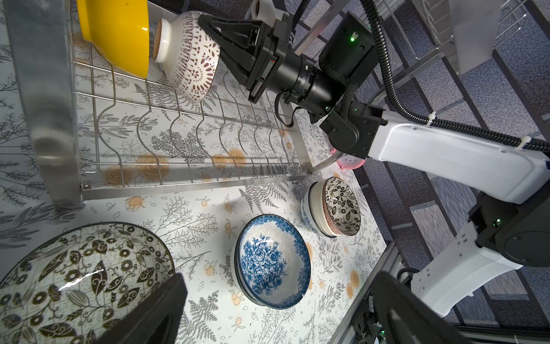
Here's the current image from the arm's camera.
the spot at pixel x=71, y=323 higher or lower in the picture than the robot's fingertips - lower
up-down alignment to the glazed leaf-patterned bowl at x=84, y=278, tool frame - down by 9 cm
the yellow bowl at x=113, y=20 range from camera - 21 cm
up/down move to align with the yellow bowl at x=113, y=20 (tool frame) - up by 13 cm
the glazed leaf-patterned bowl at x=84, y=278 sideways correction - left by 19 cm
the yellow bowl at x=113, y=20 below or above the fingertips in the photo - above
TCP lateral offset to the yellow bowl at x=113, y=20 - left by 18 cm
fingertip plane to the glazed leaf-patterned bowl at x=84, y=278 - 7 cm
